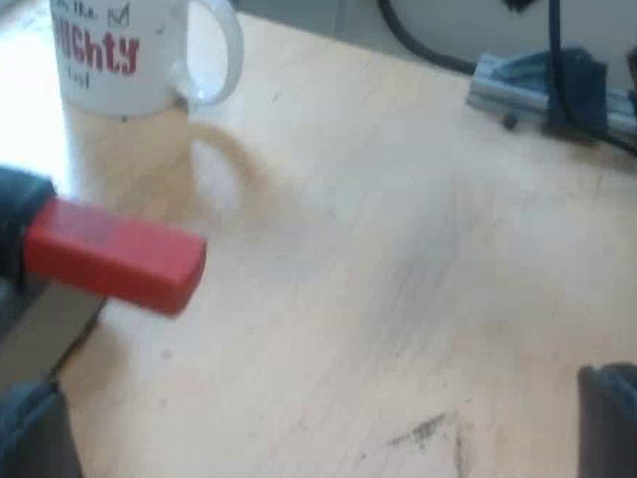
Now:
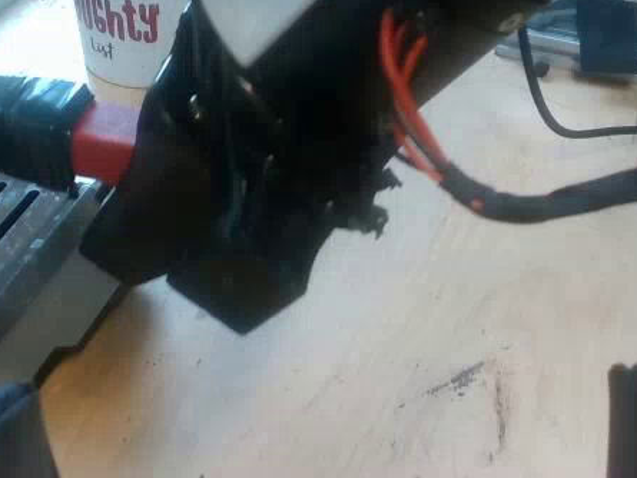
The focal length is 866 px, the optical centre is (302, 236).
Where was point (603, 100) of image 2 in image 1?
[567, 156]
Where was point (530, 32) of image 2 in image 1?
[500, 84]
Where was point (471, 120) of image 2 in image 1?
[440, 170]
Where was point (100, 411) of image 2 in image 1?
hidden
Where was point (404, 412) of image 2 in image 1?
[365, 464]
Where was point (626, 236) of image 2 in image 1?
[585, 294]
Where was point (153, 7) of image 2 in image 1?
[134, 42]
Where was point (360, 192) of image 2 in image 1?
moved
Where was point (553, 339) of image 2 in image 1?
[512, 395]
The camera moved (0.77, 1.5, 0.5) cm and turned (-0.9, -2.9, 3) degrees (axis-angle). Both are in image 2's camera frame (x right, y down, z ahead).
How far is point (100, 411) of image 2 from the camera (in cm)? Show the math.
Match in image 1: hidden, so can't triangulate
Estimated depth: about 35.6 cm
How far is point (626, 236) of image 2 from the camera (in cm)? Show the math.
Match in image 1: (585, 294)
Lens distortion: small
Without the rotation = (585, 294) rotated by (0.9, 2.9, -3) degrees = (636, 265)
Parallax in y = 265 - 236 = 29 px
Pixels from centre = 265 - 236 = 29 px
Depth = (focal length * move down - pixels from centre * move ahead) / parallax = (866 * 1.5 - 29 * 0.5) / 29 = (1299 - 14.5) / 29 = 1284.5 / 29 = 44.3 cm
